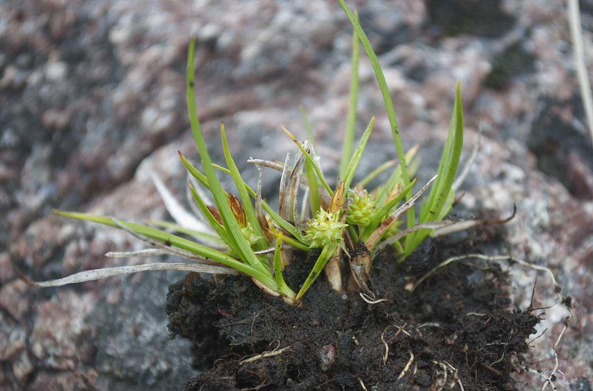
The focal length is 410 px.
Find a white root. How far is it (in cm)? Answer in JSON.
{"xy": [264, 355], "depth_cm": 9.3}
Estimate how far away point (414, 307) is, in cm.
11.3
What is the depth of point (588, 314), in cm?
12.1
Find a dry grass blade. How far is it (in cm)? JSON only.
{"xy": [127, 271], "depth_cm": 9.4}
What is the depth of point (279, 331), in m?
0.097
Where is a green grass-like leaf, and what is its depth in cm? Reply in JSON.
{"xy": [213, 177], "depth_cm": 8.2}
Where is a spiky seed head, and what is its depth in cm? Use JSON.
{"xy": [324, 229], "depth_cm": 9.0}
